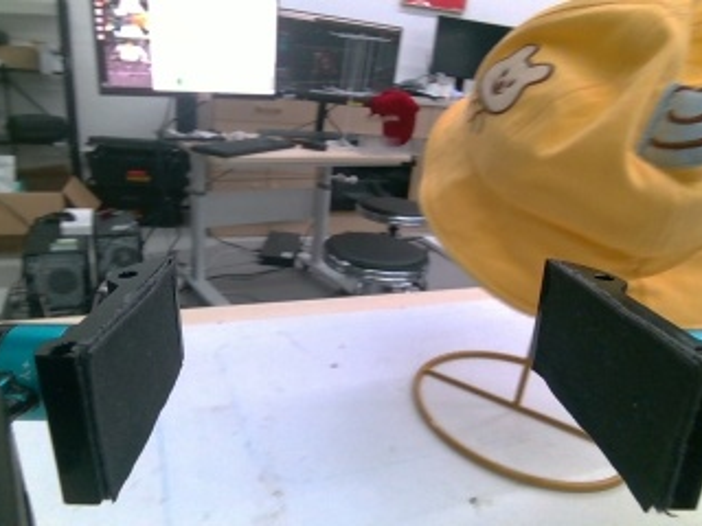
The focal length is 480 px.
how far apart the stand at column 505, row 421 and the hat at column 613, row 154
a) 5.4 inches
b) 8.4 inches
b
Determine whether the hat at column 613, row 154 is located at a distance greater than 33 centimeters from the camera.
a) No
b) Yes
a
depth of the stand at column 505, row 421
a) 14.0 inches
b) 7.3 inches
a
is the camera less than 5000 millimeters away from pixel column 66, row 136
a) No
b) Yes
b
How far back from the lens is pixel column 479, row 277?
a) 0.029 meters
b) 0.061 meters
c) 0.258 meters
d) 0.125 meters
c
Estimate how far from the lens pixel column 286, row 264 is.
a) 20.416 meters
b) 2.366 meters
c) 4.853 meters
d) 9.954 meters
b
